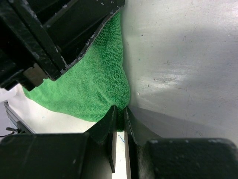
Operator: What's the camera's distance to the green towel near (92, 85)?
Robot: About 16.0 cm
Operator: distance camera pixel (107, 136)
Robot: About 7.5 cm
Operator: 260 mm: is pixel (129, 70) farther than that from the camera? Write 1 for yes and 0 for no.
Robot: 0
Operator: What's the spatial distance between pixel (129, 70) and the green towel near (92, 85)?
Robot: About 4.7 cm
